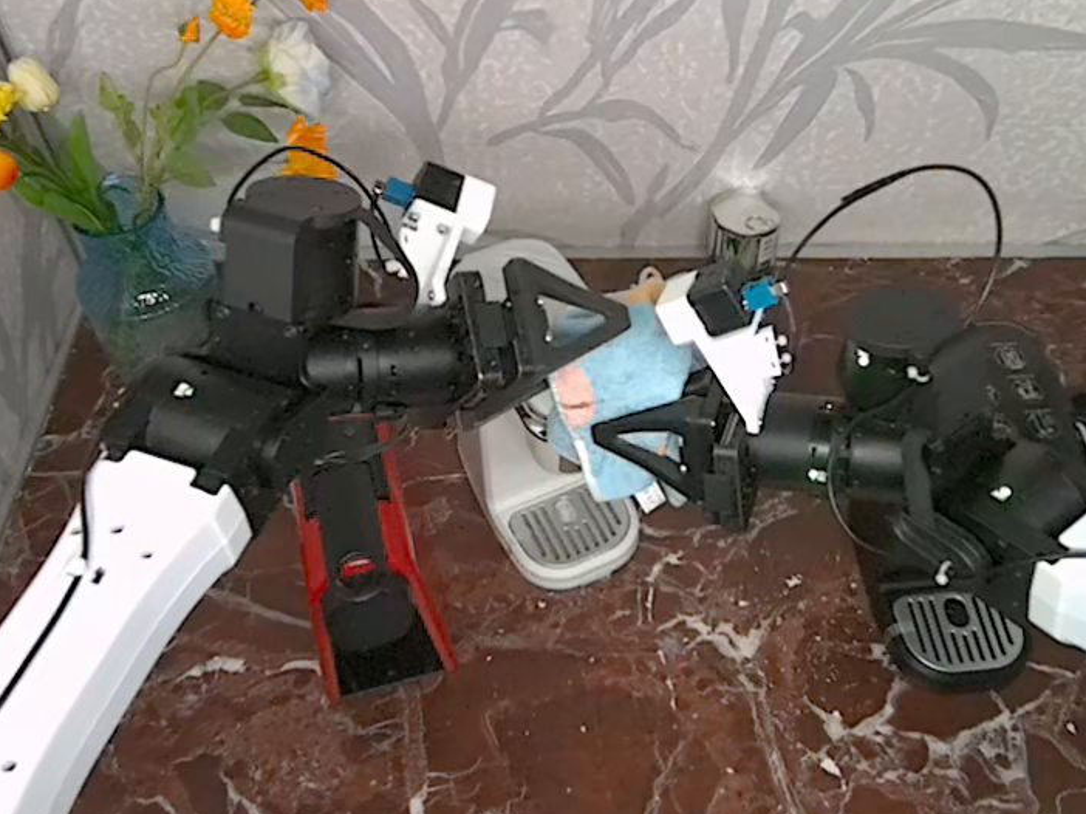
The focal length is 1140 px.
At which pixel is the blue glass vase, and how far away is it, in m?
(130, 276), 1.051 m
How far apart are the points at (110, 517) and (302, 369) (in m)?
0.114
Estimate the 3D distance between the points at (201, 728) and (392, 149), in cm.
58.5
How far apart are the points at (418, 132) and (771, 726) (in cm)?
66.0
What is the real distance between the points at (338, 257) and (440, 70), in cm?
58.2
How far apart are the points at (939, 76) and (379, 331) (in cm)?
73.4
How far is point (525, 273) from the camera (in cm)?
61.4
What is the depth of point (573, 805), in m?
0.868
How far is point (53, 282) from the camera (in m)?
1.211
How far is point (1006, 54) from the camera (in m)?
1.097
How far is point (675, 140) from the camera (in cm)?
116.6
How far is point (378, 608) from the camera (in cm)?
77.5
